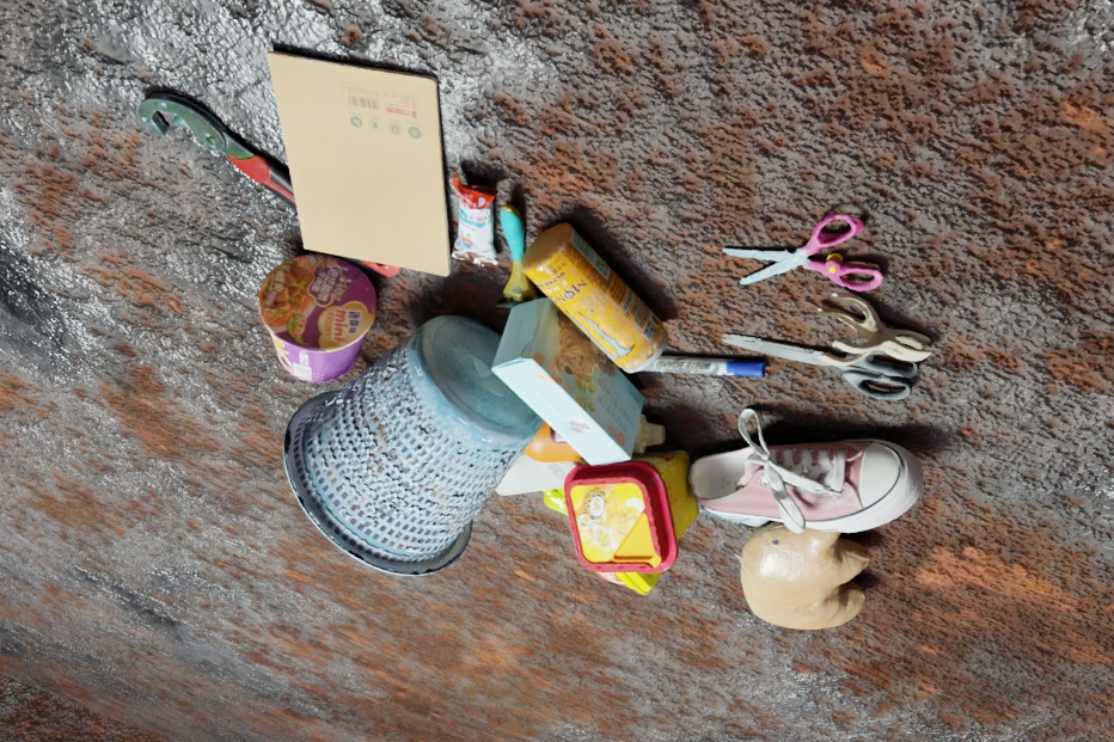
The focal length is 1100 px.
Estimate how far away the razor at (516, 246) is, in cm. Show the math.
Edge pixels: (510, 204), (519, 303)
Physical size across the line of sight ≈ 9.0 cm
Size in the image = √((519 - 510)² + (303 - 204)²) = 99 px
Depth = focal length × physical size / size in the image = 1100 × 9.0 / 99 = 100.0 cm
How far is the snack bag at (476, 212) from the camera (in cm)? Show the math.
Edge pixels: (461, 174), (463, 259)
Physical size across the line of sight ≈ 7.5 cm
Size in the image = √((463 - 461)² + (259 - 174)²) = 85 px
Depth = focal length × physical size / size in the image = 1100 × 7.5 / 85 = 97.1 cm
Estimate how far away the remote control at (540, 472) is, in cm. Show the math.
Edge pixels: (504, 476), (575, 467)
Physical size across the line of sight ≈ 8.0 cm
Size in the image = √((575 - 504)² + (476 - 467)²) = 72 px
Depth = focal length × physical size / size in the image = 1100 × 8.0 / 72 = 122.2 cm
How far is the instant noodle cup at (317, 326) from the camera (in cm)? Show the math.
Edge pixels: (317, 253), (317, 383)
Physical size across the line of sight ≈ 13.0 cm
Size in the image = 383 - 253 = 130 px
Depth = focal length × physical size / size in the image = 1100 × 13.0 / 130 = 110.0 cm
